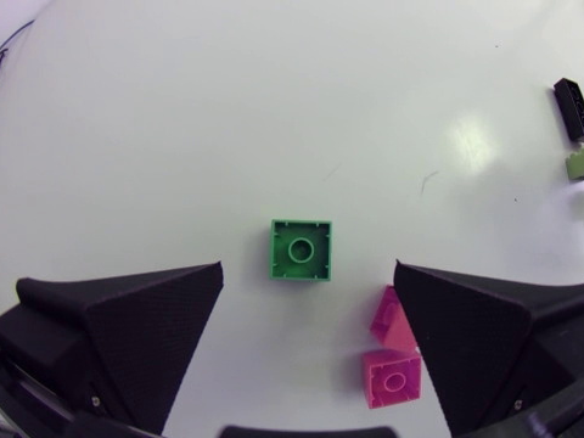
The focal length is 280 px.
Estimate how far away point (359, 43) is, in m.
0.190
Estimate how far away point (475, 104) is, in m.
0.180
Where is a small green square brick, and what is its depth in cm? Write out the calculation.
Pixel: (301, 237)
Opposite edges: (270, 250), (330, 250)
Span in the image = 330 - 270 = 60 px
Actual span ~ 3.2 cm
Depth = focal length * actual span / span in the image = 280 * 3.2 / 60 = 14.9 cm
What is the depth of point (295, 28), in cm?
19.3
